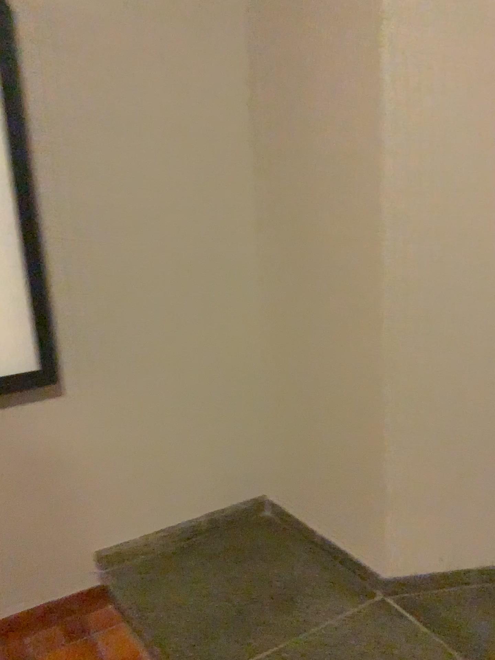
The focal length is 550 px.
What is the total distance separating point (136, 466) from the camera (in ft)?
6.52

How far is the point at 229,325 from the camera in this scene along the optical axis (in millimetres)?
2049

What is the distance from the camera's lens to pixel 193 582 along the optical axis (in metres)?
1.84

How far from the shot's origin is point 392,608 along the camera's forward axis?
169 cm

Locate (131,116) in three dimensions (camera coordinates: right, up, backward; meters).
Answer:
(-0.37, 0.66, -1.76)

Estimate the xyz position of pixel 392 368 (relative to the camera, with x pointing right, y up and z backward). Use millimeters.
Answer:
(430, -136, -1621)

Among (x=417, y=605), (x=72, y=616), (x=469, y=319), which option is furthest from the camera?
(x=72, y=616)

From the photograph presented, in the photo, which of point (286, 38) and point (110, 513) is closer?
point (286, 38)

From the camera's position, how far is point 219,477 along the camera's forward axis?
215cm

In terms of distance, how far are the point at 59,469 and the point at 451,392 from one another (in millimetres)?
1290

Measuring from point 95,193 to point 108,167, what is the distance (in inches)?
3.7

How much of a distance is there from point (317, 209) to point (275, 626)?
1.26 metres

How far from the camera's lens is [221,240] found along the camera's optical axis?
1986 millimetres

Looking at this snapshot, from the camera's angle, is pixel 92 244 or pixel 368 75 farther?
pixel 92 244

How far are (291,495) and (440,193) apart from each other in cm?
124

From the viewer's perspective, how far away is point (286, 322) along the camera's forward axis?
2018 mm

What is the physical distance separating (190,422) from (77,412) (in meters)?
0.43

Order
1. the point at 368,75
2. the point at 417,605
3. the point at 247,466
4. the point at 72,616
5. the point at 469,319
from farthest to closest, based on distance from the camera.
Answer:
the point at 247,466
the point at 72,616
the point at 417,605
the point at 469,319
the point at 368,75

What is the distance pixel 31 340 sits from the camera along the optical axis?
1731mm

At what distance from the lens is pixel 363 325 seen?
5.45 feet

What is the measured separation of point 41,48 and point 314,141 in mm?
838

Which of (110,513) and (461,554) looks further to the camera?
(110,513)

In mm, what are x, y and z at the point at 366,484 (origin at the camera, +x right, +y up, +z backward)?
(386, -522, -1770)
